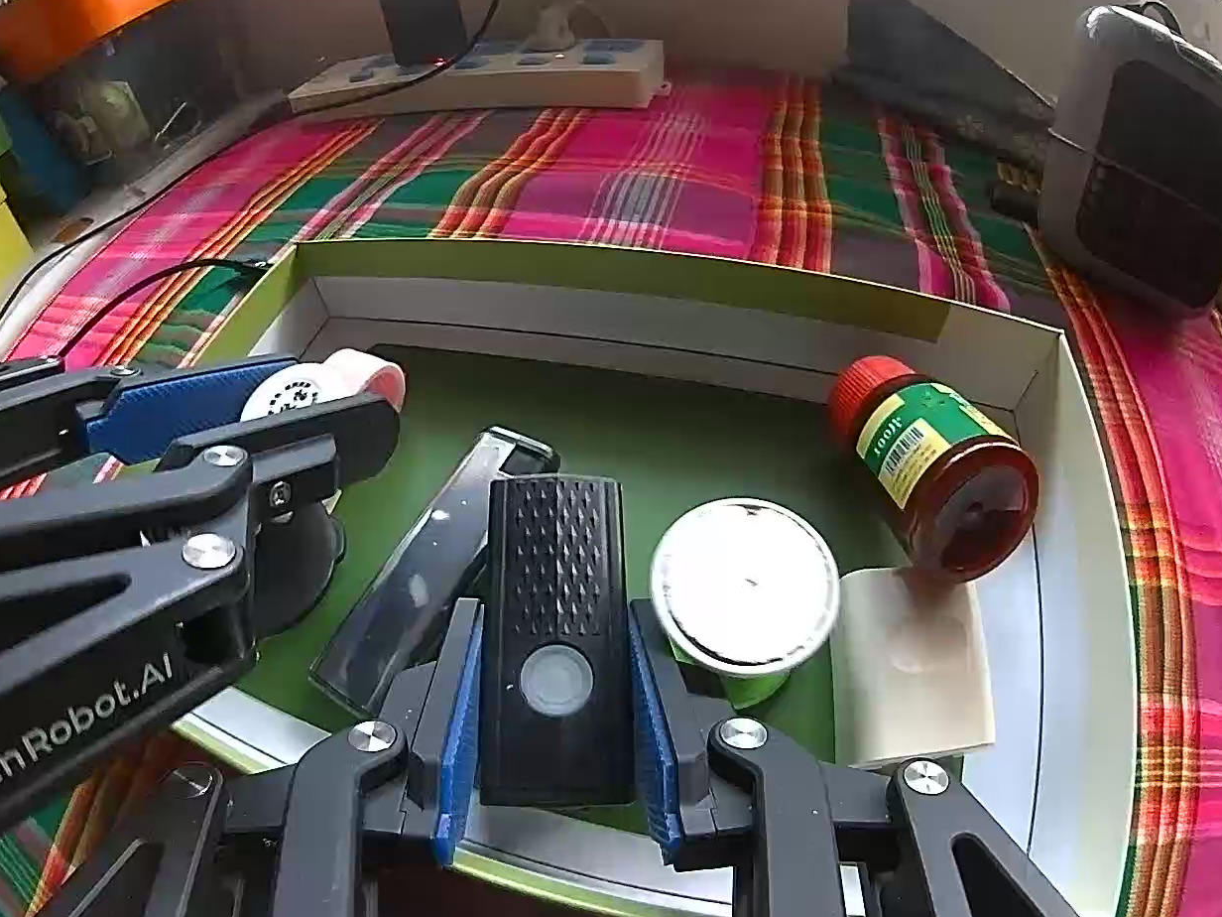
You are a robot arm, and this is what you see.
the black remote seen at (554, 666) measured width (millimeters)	26
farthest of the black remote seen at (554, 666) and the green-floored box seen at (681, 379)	green-floored box
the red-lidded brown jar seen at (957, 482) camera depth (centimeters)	9
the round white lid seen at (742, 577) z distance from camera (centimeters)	10
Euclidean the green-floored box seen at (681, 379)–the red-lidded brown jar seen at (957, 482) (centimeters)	9
